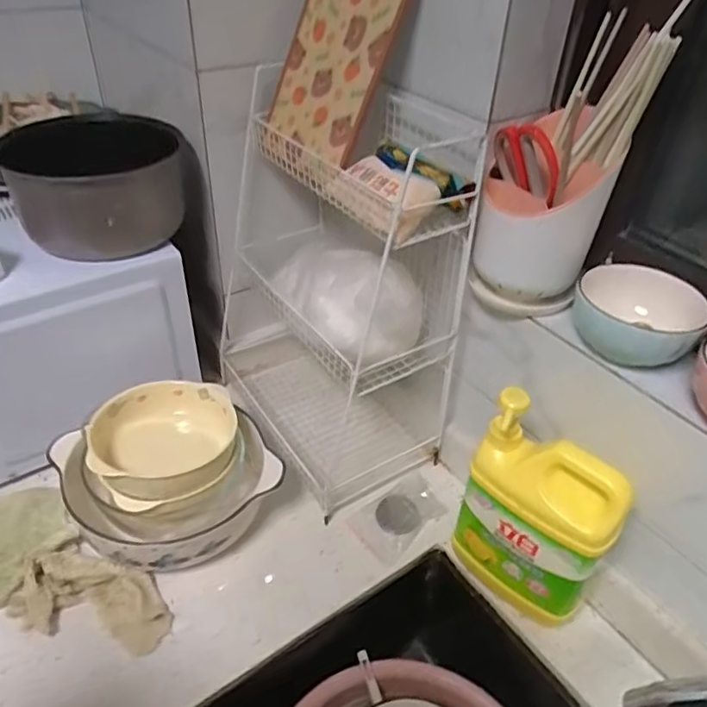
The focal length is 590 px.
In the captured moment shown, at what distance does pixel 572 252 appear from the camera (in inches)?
22.83

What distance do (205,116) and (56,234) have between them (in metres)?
0.229

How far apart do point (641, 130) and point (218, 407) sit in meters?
0.548

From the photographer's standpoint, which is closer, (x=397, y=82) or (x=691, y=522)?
(x=691, y=522)

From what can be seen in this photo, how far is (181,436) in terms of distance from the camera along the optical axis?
774mm

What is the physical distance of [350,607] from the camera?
2.186 feet

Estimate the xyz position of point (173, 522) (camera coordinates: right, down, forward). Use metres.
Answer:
(-0.200, 0.189, 0.661)

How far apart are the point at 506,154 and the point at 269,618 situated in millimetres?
546

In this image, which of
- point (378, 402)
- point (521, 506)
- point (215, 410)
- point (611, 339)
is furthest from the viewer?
point (378, 402)

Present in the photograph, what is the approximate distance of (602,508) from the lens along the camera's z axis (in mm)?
522

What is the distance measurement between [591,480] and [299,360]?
1.730 ft

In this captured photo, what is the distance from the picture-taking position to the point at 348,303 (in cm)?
63.6

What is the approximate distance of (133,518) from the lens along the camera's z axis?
64.6 cm

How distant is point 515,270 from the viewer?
23.09 inches

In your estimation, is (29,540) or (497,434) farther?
(29,540)

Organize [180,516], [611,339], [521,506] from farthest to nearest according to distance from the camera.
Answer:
[180,516] > [521,506] > [611,339]

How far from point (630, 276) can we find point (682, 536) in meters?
0.254

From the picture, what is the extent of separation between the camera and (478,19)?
0.568 metres

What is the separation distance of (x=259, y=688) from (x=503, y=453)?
41.1 centimetres

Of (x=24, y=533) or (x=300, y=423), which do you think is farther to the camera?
(x=300, y=423)

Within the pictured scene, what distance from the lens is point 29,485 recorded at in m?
0.770

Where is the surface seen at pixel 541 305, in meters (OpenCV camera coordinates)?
(0.196, -0.050, 0.618)

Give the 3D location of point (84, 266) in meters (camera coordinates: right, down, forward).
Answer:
(-0.320, -0.103, 0.707)
